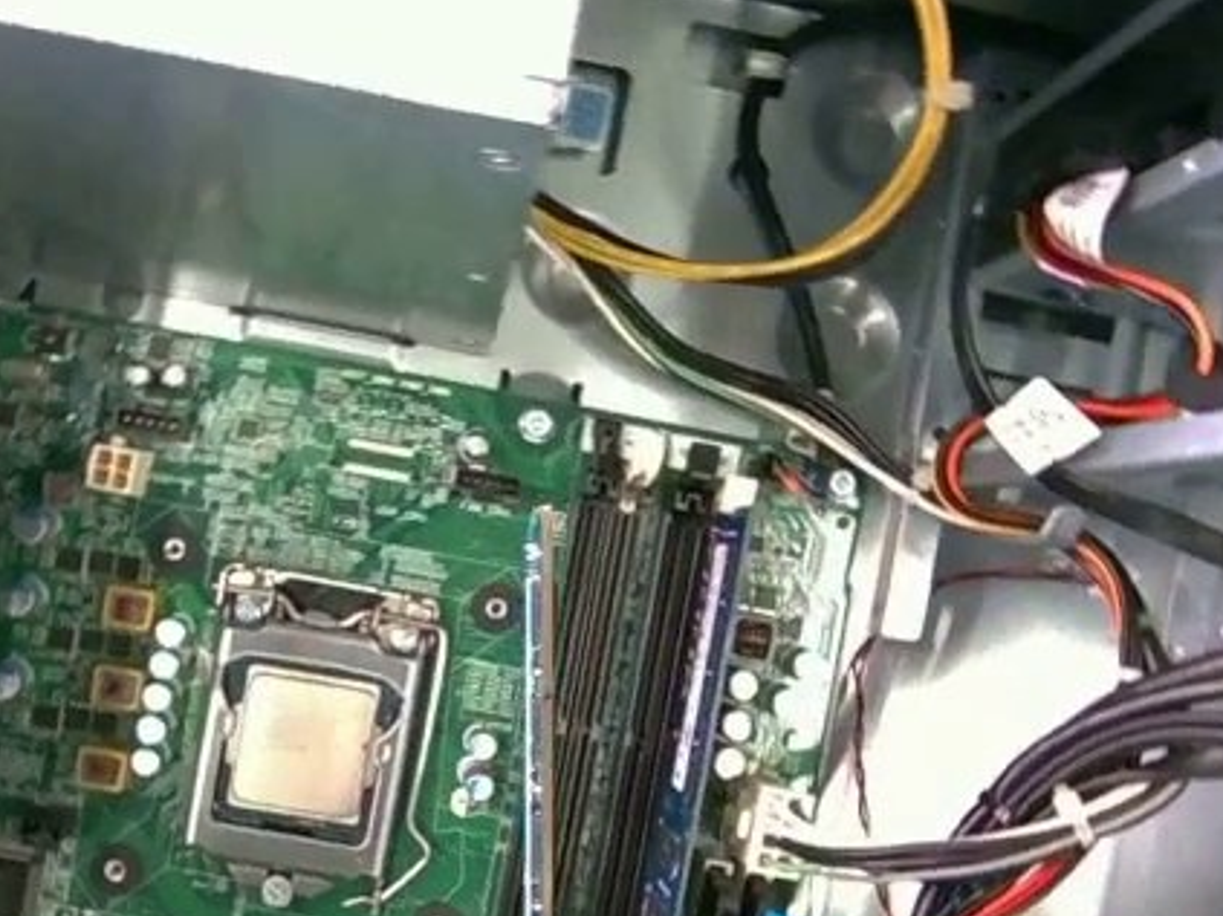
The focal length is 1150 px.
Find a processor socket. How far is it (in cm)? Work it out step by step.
Position in the image: (331, 666)
Endpoints: (294, 878), (336, 581)
Apparent span = sqrt((336 - 294)**2 + (878 - 581)**2) = 300 px
Real span ~ 6.8 cm
Distance from the camera = focal length * real span / apparent span = 1150 * 6.8 / 300 = 26.1 cm
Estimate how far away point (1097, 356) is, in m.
0.28
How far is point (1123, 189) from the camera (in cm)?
21.0
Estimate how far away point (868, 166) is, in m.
0.28
